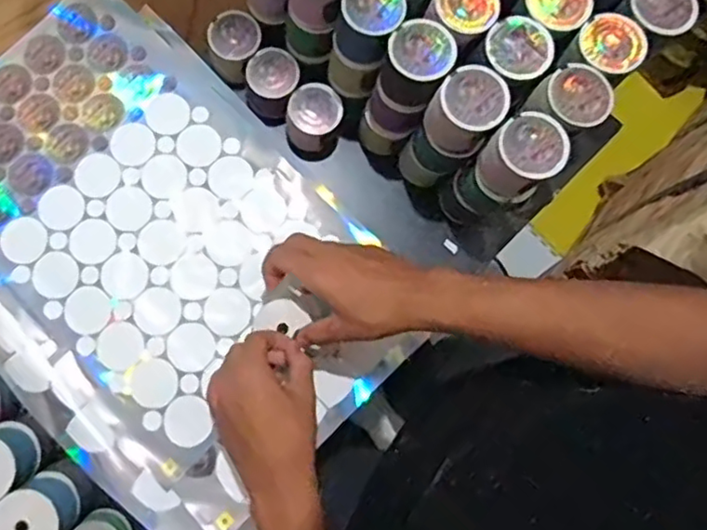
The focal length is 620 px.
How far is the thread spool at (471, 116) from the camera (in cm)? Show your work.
Edge pixels: (499, 75), (431, 145)
Physical size: about 8.5 cm
Size in pixels = sqrt((499 - 431)^2 + (145 - 75)^2) = 98 px
Depth = focal length * physical size / size in pixels = 620 * 8.5 / 98 = 53.8 cm
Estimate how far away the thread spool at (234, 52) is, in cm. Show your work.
Edge pixels: (234, 10), (234, 85)
Physical size: about 8.4 cm
Size in pixels = 85 - 10 = 75 px
Depth = focal length * physical size / size in pixels = 620 * 8.4 / 75 = 69.4 cm
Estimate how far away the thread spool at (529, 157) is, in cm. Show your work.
Edge pixels: (478, 183), (564, 129)
Physical size: about 8.8 cm
Size in pixels = sqrt((564 - 478)^2 + (183 - 129)^2) = 102 px
Depth = focal length * physical size / size in pixels = 620 * 8.8 / 102 = 53.5 cm
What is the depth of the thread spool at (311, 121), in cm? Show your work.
Edge pixels: (313, 82), (313, 161)
Physical size: about 8.5 cm
Size in pixels = 161 - 82 = 79 px
Depth = focal length * physical size / size in pixels = 620 * 8.5 / 79 = 66.7 cm
